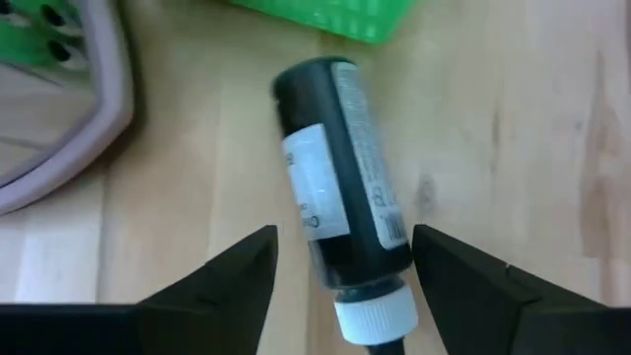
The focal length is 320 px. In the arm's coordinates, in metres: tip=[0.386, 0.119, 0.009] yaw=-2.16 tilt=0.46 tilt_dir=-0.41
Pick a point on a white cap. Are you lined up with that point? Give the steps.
White cap: pixel (377, 316)
Going straight down, the gripper lands at: (347, 236)
Gap right in the picture ≈ 0.008 m
Gap up in the picture ≈ -0.023 m
Picture right, in the arm's axes = (cos(yaw), sin(yaw)) = (cos(-2.16), sin(-2.16)) = (-0.556, -0.831)
Picture up, in the arm's axes = (-sin(yaw), cos(yaw)) = (0.831, -0.556)
Move = gap right × picture right + gap up × picture up = 0.008 × (-0.556, -0.831) + (-0.023) × (0.831, -0.556) = (-0.024, 0.006) m
Goal = tip + move = (0.386, 0.119) + (-0.024, 0.006) = (0.362, 0.125) m
Distance to move = √((-0.024)² + 0.006²) = 0.025 m
Lined up (within 0.02 m)? 0.025 ≥ 0.02, so no
